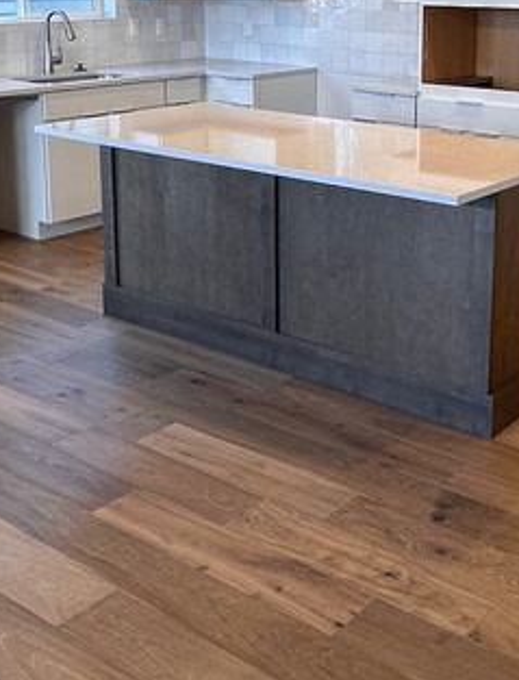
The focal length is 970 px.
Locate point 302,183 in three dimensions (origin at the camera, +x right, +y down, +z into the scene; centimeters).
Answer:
(16, -57, 348)

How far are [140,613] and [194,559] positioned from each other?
233 millimetres

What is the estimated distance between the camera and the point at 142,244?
13.6ft

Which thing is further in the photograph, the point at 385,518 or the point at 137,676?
the point at 385,518

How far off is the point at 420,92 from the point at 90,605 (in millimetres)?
3319

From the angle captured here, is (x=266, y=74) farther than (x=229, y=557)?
Yes

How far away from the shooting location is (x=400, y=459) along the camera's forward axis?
3.13m

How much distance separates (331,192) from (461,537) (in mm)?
1284

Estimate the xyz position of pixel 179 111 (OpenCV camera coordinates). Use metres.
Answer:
(-0.36, -1.02, 4.29)

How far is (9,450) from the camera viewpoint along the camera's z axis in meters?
3.29

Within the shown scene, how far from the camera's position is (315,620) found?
2449 millimetres

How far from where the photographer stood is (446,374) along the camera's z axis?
3.30 meters

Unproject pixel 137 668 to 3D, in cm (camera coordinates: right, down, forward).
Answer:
(-26, 70, 234)

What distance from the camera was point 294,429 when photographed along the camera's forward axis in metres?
3.34

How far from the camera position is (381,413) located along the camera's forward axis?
11.3 ft

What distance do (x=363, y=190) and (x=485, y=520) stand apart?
1.06 meters

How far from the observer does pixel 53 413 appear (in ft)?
11.6

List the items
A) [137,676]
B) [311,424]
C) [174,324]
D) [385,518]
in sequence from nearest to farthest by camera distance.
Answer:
[137,676], [385,518], [311,424], [174,324]

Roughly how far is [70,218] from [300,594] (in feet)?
11.3

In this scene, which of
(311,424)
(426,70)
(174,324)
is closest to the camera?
(311,424)

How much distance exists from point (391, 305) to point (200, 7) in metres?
4.01

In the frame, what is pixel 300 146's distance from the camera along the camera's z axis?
3486mm

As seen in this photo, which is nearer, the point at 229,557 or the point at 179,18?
the point at 229,557
